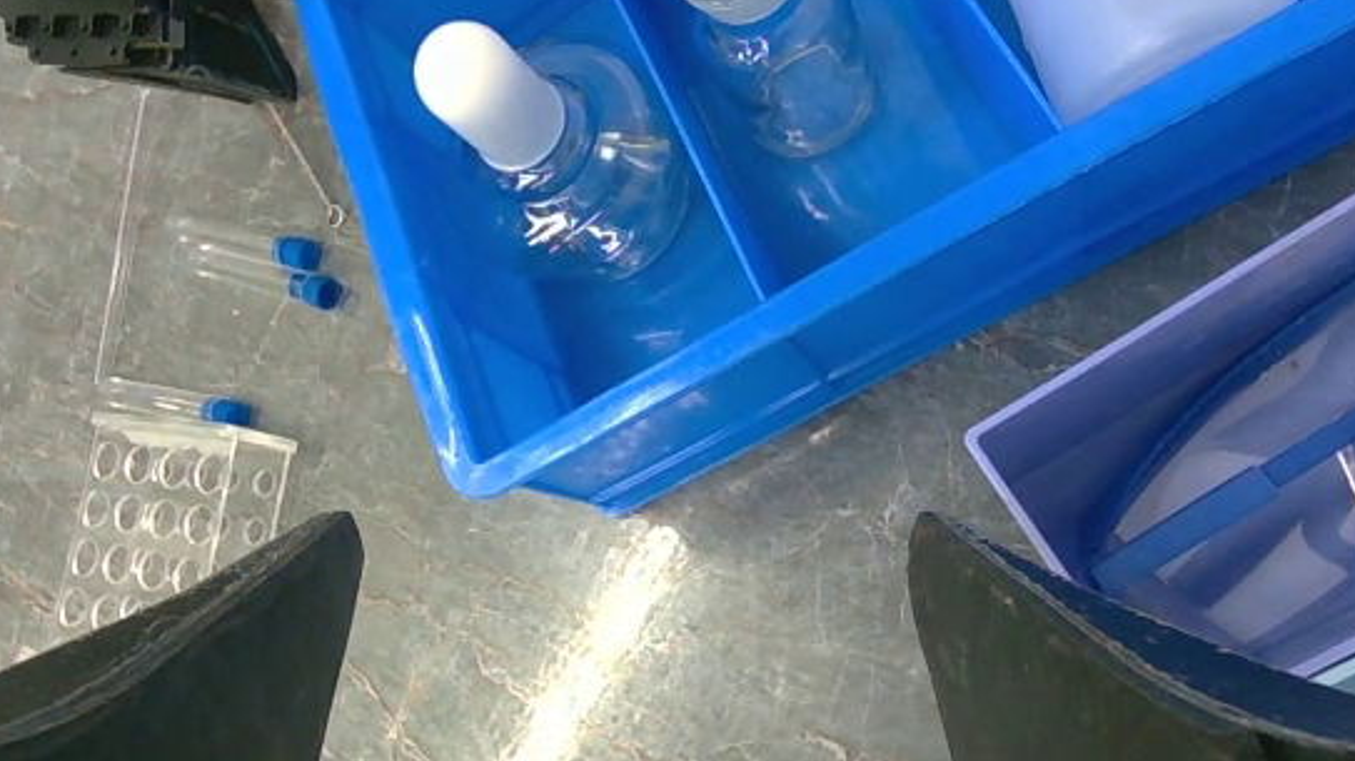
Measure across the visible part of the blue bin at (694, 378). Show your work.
Actual span ≈ 26.9 cm
Opposite edges: (345, 158), (1308, 158)
Apparent span = 1308 − 345 = 963 px
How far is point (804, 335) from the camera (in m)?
0.24
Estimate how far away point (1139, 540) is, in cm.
25.0
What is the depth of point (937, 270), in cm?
23.1
